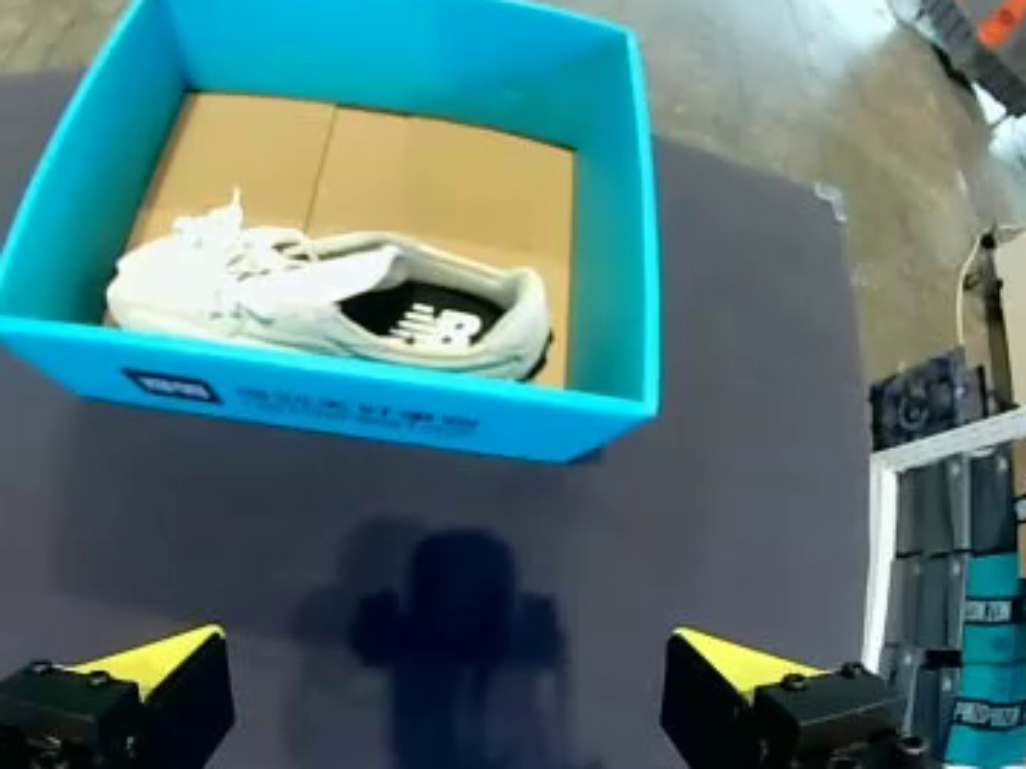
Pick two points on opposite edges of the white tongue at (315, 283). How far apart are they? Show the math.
True size ≈ 8.2 cm
Endpoints: (250, 297), (395, 267)
Size in pixels = √((395 − 250)² + (297 − 267)²) = 148 px
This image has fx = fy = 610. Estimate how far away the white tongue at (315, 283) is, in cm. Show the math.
Distance from the camera = focal length × true size / size in pixels = 610 × 8.2 / 148 = 33.8 cm
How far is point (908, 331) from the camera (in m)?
1.543
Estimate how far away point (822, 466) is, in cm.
46.8
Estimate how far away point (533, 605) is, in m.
0.406
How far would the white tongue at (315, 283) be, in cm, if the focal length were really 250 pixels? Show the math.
Distance from the camera = focal length × true size / size in pixels = 250 × 8.2 / 148 = 13.9 cm
